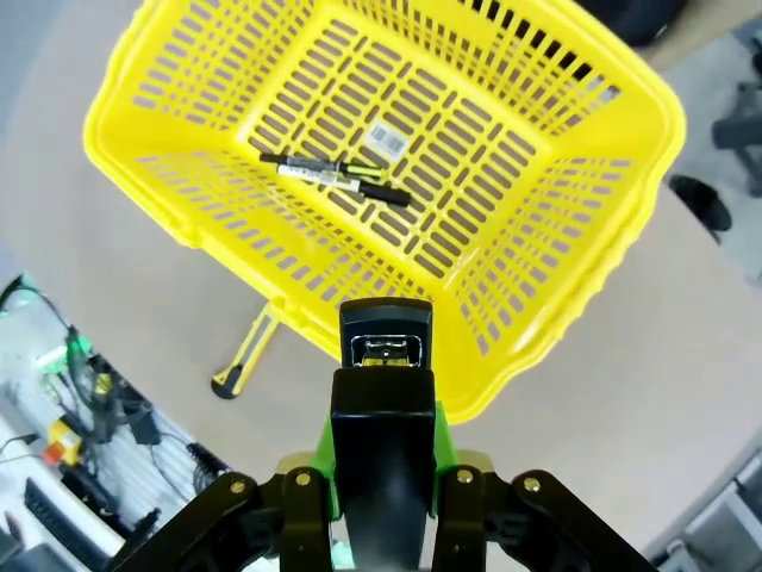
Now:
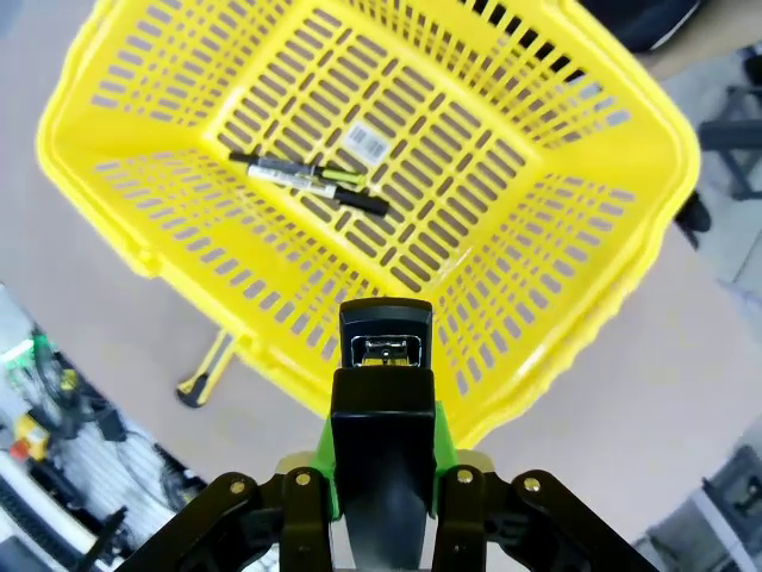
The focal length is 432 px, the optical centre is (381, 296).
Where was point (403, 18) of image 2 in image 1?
[412, 23]
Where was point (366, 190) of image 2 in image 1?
[388, 183]
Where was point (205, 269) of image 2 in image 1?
[242, 244]
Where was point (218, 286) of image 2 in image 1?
[254, 258]
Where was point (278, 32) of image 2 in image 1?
[299, 42]
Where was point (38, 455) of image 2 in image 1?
[71, 460]
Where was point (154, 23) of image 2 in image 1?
[187, 32]
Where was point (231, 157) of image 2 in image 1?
[262, 158]
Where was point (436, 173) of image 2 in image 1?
[453, 165]
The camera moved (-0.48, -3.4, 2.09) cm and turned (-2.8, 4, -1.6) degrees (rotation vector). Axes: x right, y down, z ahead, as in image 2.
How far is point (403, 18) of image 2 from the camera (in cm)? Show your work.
Match in image 1: (412, 23)
Lens distortion: too large to triangulate
Estimated depth ≈ 29.4 cm
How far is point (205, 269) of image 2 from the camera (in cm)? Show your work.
Match in image 1: (242, 244)
Lens distortion: too large to triangulate
Estimated depth ≈ 24.4 cm
